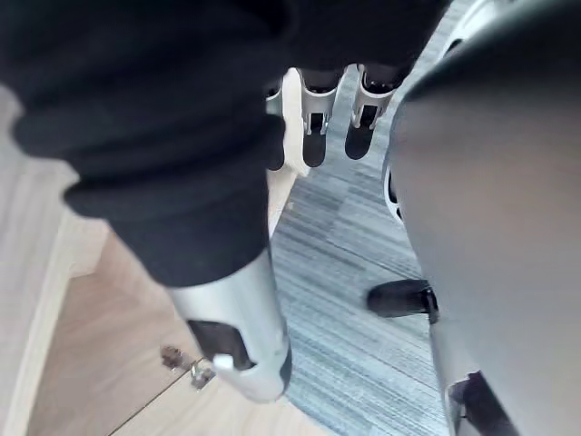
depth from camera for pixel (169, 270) 5.9 centimetres
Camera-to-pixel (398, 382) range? 56.8 centimetres
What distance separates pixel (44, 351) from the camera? 20.2 centimetres
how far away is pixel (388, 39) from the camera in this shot 6.0 centimetres
